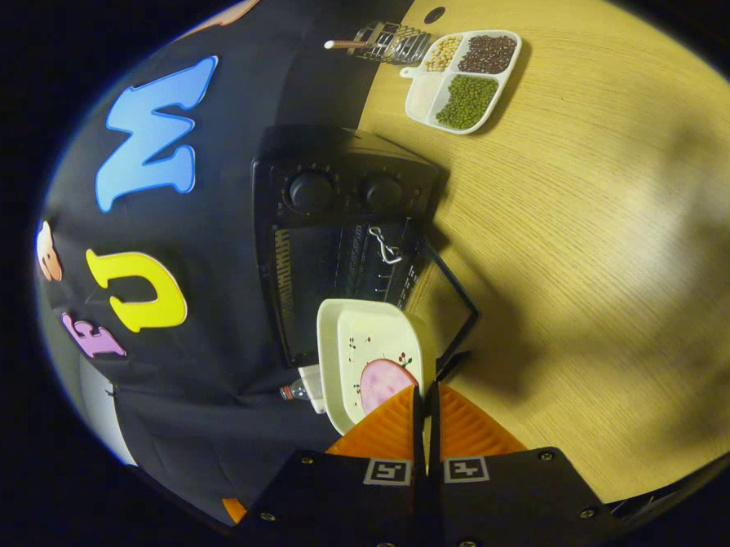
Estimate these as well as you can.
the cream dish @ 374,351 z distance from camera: 0.19m.
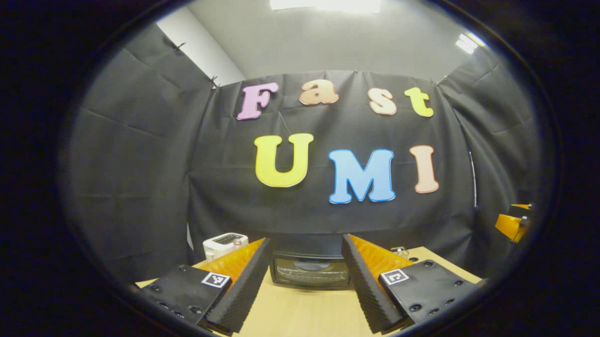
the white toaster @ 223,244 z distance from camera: 0.55m.
